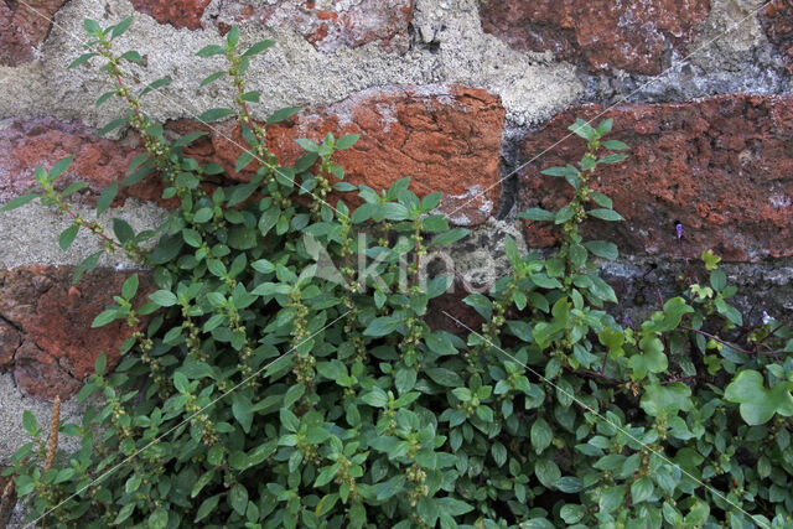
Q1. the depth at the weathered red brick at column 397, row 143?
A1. 64.8 centimetres

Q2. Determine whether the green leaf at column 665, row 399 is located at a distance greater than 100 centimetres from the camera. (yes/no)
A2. No

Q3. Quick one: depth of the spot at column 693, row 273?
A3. 65.5 centimetres

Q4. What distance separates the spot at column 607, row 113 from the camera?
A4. 63.8 centimetres

